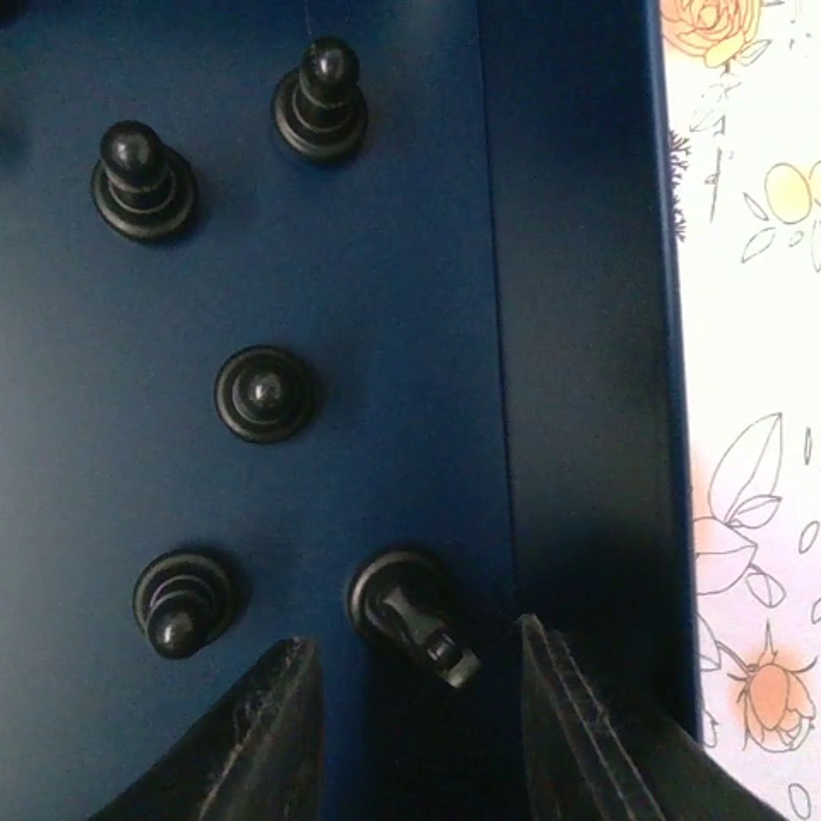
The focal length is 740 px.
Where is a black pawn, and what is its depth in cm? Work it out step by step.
Pixel: (322, 115)
Edges: (309, 46), (328, 161)
Size in pixels = sqrt((328 - 309)**2 + (161 - 46)**2) = 117 px
Real size ~ 1.9 cm
Distance = focal length * real size / size in pixels = 740 * 1.9 / 117 = 12.0 cm
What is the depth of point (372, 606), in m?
0.118
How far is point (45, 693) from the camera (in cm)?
11.2
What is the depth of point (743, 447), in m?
0.147
